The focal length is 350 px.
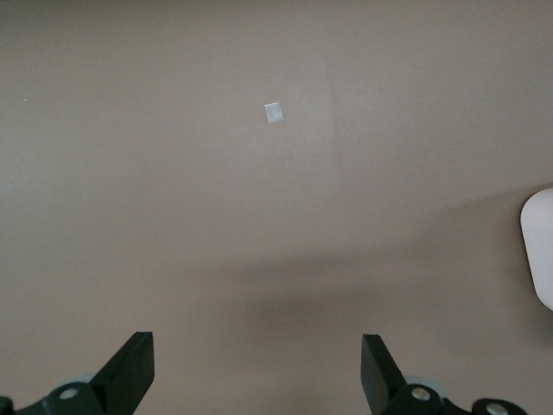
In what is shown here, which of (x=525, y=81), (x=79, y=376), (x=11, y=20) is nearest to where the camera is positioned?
(x=525, y=81)

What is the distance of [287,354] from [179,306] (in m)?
0.20

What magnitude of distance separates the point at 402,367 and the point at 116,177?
570mm

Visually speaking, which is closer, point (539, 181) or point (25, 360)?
point (539, 181)

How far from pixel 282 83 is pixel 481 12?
1.016 ft

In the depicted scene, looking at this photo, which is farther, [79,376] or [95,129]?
[79,376]

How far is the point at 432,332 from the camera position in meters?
0.57

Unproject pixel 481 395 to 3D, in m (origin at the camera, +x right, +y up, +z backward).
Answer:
(0.340, -0.312, -0.574)

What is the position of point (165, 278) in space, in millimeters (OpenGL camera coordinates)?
(-187, -121, -598)

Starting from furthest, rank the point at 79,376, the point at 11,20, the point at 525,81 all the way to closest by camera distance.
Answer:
the point at 79,376 → the point at 11,20 → the point at 525,81

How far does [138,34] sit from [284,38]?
0.756 ft

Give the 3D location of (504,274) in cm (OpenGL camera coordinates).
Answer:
(36.1, -10.6, -54.9)

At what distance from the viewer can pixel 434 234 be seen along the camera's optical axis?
552mm

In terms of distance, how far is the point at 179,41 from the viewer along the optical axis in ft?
1.81

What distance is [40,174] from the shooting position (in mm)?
595

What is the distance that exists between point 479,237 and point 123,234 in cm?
58.1

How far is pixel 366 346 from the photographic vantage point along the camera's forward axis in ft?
0.47

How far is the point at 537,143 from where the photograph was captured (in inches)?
20.67

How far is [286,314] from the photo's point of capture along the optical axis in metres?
0.59

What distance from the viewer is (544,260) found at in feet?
1.59

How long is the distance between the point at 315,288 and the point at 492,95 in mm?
404

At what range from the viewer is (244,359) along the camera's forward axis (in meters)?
0.60

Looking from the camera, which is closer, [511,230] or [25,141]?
[511,230]
